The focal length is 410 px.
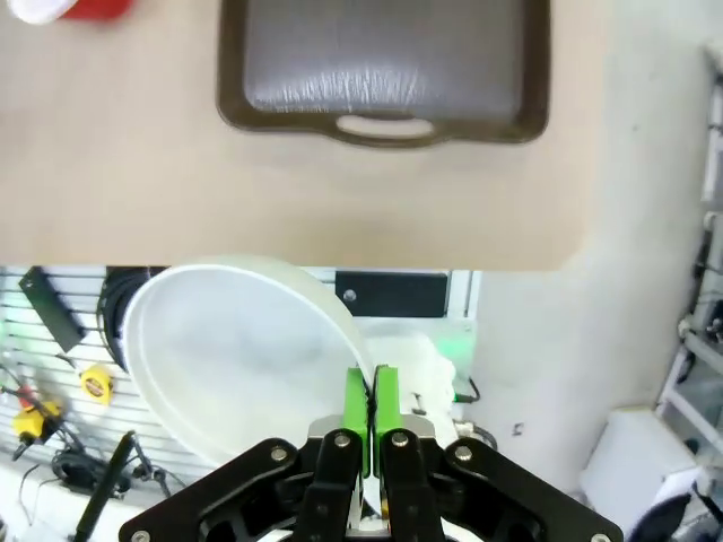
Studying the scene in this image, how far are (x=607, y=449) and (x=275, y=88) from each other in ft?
6.849

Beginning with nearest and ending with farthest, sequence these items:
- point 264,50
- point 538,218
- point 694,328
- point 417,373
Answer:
point 264,50
point 538,218
point 417,373
point 694,328

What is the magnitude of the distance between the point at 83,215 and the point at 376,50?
332mm

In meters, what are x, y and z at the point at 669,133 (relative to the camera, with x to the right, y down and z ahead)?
(1.197, -0.580, 1.235)

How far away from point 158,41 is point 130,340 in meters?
0.300

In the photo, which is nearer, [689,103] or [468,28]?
[468,28]

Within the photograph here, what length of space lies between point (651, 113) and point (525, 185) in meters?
1.372

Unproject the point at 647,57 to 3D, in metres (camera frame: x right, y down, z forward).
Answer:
(1.071, -0.852, 1.131)

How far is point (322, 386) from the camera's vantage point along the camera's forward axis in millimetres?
176

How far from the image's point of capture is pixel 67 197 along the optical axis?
34.2 cm

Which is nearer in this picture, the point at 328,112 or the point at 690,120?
the point at 328,112

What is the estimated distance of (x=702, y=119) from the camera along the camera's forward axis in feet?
3.964

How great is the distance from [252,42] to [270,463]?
33.9 cm

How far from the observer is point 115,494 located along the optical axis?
631 millimetres

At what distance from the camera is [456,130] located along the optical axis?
32.8cm

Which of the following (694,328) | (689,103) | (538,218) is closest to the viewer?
(538,218)

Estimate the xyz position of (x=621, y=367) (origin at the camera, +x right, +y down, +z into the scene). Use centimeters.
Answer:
(115.1, 39.4, 157.6)

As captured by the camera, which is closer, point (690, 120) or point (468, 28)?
point (468, 28)

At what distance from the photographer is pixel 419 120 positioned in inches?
13.29

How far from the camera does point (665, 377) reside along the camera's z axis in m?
1.628

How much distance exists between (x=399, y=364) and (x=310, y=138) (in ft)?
0.987

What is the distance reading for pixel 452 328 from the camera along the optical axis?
1.839 ft

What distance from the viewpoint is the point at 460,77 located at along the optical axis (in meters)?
0.327
